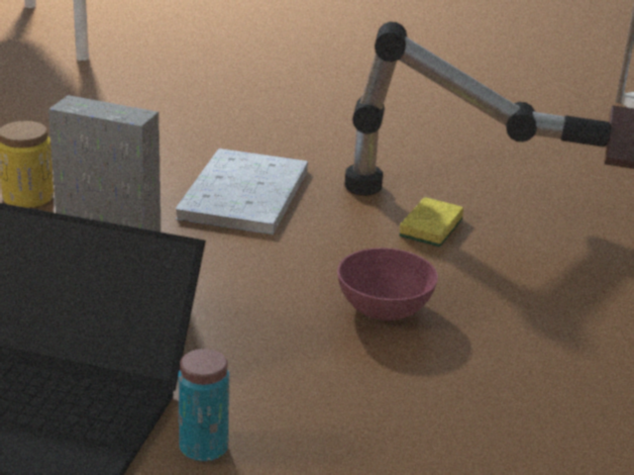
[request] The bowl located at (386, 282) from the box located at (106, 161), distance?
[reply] The distance is about 47 centimeters.
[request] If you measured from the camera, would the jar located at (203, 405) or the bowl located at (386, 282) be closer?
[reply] The jar is in front.
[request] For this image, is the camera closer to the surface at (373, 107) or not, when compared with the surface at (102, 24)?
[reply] Yes.
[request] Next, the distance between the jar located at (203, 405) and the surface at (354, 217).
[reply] My estimate is 69 centimeters.
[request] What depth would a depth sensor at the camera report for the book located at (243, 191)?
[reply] Roughly 203 centimeters.
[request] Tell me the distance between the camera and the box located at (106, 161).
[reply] Approximately 182 centimeters.
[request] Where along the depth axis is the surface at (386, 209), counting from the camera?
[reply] About 204 centimeters from the camera.
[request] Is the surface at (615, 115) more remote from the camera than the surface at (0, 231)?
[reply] Yes.
